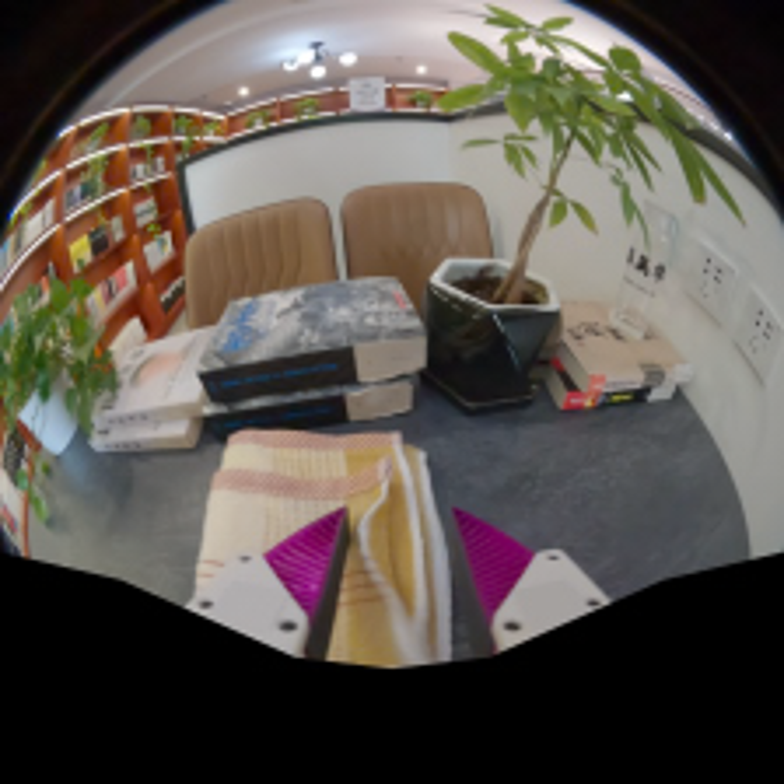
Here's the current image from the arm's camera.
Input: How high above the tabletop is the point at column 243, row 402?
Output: 42 millimetres
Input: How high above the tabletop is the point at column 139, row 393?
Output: 47 millimetres
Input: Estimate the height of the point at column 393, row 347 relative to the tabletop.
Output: 73 millimetres
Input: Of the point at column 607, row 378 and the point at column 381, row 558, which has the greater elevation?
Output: the point at column 607, row 378
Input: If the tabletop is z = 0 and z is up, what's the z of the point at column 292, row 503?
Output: 35 millimetres
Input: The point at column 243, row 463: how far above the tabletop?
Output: 44 millimetres
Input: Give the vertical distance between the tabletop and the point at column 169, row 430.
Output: 22 millimetres
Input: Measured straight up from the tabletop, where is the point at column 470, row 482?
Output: 0 millimetres
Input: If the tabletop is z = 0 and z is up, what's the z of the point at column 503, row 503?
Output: 0 millimetres
